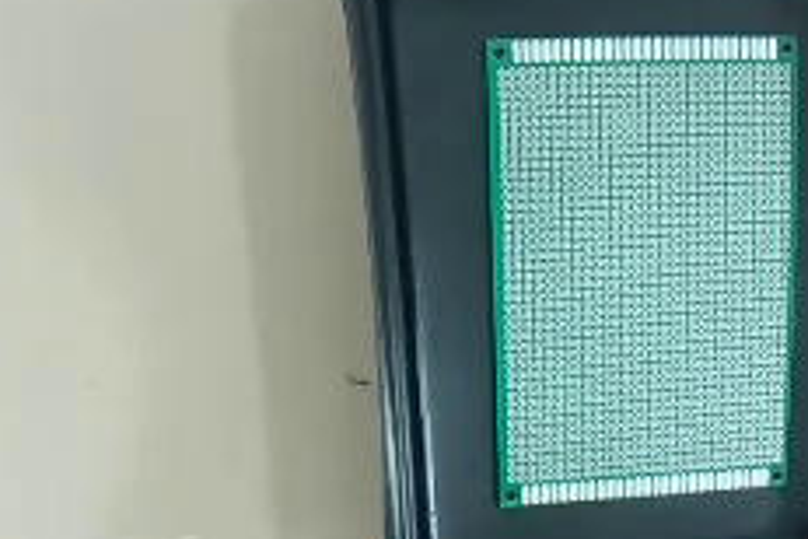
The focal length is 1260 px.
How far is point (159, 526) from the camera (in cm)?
33.0
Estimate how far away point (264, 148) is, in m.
0.301
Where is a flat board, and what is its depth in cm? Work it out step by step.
Position in the image: (645, 271)
Edges: (641, 36), (641, 495)
Size in pixels = 495 - 36 = 459 px
Physical size ≈ 11.9 cm
Depth = focal length * physical size / size in pixels = 1260 * 11.9 / 459 = 32.7 cm
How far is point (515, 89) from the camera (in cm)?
29.7
